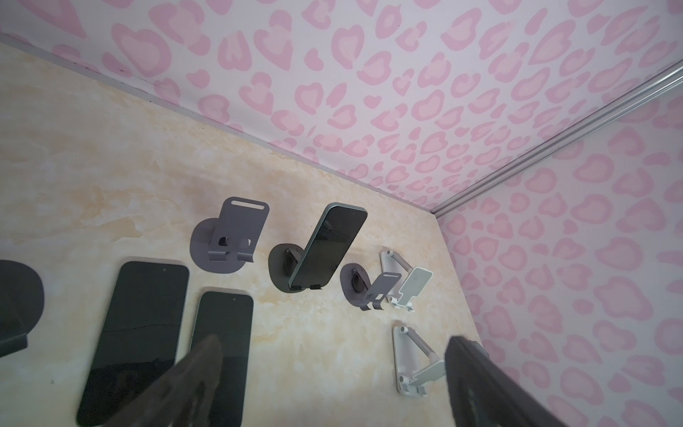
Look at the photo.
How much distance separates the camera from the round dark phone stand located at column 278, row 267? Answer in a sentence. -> The round dark phone stand located at column 278, row 267 sits 401 mm from the camera.
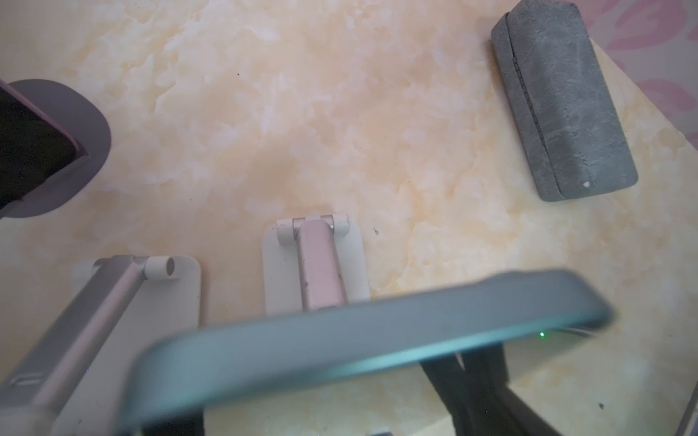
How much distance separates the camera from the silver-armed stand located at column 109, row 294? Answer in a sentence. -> The silver-armed stand located at column 109, row 294 sits 112 mm from the camera.
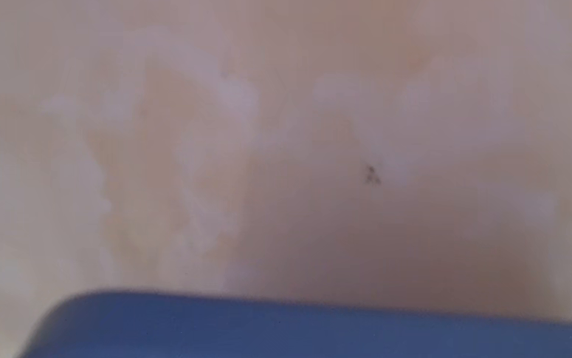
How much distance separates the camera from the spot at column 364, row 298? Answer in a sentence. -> The spot at column 364, row 298 sits 83 mm from the camera.
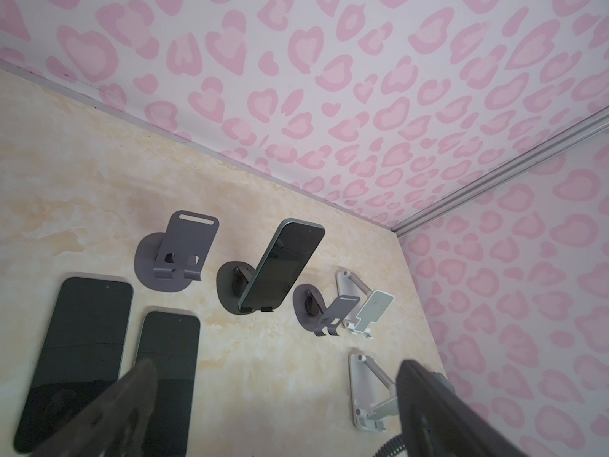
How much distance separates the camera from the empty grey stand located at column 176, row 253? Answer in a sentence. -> The empty grey stand located at column 176, row 253 sits 292 mm from the camera.
